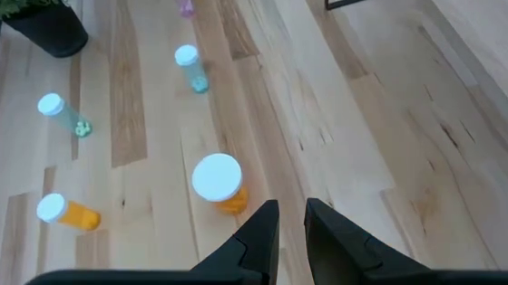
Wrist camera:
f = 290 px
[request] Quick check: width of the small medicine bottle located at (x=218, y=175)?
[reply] 0.042 m
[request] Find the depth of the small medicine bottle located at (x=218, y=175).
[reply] 0.263 m
